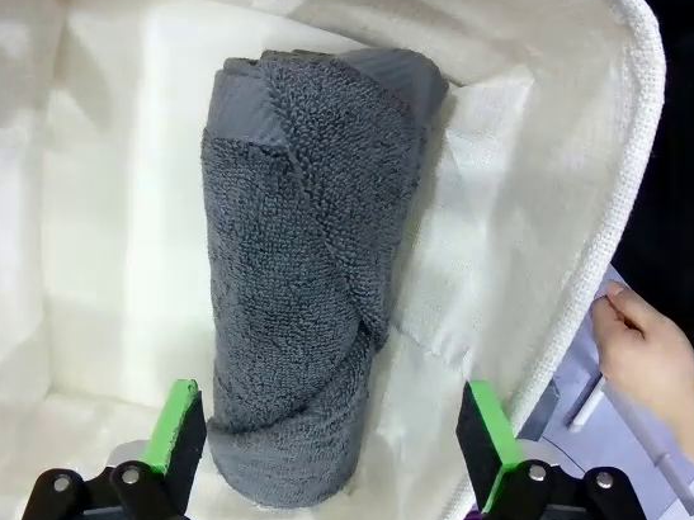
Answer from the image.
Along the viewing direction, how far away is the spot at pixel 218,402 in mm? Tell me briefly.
About 186 mm from the camera.
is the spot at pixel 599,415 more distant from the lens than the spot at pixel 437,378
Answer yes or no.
Yes.
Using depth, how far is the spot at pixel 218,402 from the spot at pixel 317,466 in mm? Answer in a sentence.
They're about 54 mm apart.
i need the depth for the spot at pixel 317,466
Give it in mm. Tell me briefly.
Depth: 193 mm.
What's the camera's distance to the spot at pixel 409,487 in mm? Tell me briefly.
Maybe 204 mm.
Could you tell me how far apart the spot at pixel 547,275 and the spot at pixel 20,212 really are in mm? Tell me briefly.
About 228 mm, straight-line.
